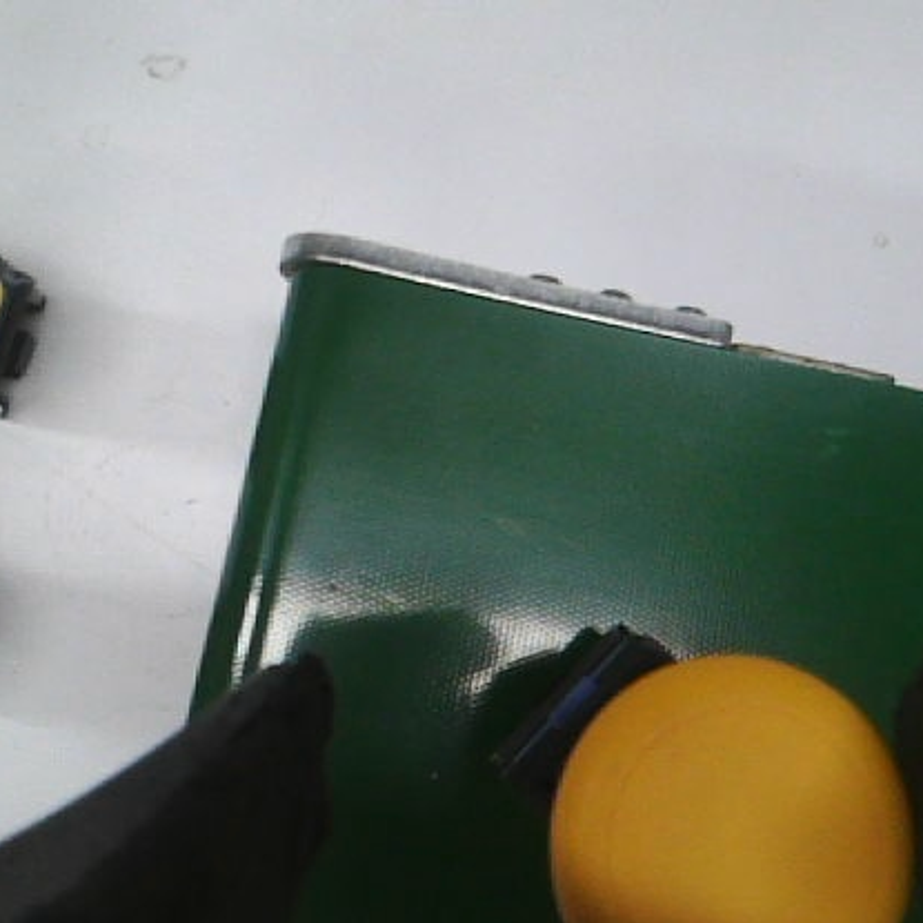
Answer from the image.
Is the yellow button located at [730, 824] right of the gripper or left of it? right
